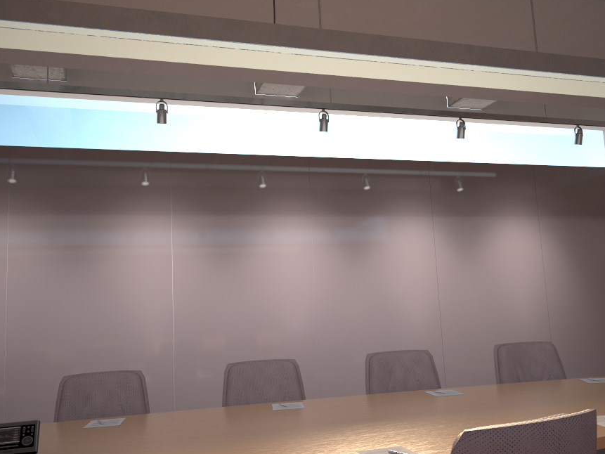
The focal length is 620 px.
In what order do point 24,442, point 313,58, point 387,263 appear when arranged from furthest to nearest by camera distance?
point 387,263 → point 313,58 → point 24,442

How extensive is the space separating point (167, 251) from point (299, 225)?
1.48 meters

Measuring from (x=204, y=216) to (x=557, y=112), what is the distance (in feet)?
16.5

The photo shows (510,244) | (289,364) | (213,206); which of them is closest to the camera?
(289,364)

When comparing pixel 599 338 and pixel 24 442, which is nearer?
pixel 24 442

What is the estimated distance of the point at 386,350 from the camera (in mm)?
7129

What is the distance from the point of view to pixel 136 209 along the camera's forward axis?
6544 millimetres

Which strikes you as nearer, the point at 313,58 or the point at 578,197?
the point at 313,58

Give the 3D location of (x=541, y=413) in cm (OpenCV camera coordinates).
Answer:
(105, 82, 271)

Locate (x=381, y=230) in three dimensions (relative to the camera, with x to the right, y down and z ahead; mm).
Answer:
(939, 37, 7335)

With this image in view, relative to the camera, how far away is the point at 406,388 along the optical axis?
13.7 feet

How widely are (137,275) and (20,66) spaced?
233 cm

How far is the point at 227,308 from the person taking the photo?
21.9 feet

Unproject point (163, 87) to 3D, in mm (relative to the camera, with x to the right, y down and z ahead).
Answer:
(-1513, -1519, 6827)

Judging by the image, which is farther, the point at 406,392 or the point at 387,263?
the point at 387,263

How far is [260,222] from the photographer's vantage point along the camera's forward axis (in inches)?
272

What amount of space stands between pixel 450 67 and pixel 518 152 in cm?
588

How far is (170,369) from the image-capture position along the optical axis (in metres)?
6.41

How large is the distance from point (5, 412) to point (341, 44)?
4.95 m

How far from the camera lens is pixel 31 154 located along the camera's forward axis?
633 centimetres

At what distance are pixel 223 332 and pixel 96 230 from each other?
1670 millimetres

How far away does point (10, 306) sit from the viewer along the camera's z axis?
6068mm

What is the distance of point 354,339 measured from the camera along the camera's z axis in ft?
23.1
